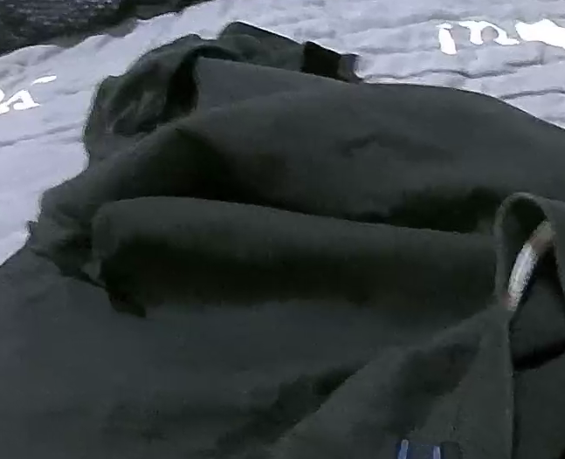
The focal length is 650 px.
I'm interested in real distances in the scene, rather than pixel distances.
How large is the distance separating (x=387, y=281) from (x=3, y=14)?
0.594 metres

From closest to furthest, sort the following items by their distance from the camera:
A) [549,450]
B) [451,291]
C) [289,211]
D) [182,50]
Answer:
[549,450]
[451,291]
[289,211]
[182,50]

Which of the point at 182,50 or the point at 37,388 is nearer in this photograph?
the point at 37,388

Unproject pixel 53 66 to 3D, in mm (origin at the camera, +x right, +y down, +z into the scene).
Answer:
(-240, -167, 625)

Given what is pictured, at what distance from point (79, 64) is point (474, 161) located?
49.2 cm

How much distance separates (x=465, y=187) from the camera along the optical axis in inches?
9.45

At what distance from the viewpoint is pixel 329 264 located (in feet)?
0.806

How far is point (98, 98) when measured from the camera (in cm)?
39.9

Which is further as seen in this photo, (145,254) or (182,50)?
(182,50)

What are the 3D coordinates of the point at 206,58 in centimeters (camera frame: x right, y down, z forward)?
(-4.3, -9.2, 34.3)

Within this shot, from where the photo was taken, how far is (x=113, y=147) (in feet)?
1.181

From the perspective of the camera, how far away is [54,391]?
0.254 m

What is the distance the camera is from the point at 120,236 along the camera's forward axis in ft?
0.891

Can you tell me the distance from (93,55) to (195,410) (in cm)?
50.2

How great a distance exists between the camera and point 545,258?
0.196 meters

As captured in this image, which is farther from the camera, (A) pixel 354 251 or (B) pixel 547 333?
(A) pixel 354 251

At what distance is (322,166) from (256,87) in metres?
0.074

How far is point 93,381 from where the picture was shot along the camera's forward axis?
0.254m

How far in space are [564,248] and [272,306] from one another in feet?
0.389

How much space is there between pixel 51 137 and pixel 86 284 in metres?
0.228

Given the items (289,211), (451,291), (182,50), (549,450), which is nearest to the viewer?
(549,450)

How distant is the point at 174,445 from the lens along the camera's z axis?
0.224m

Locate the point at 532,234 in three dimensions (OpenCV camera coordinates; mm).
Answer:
(81, 1, 201)
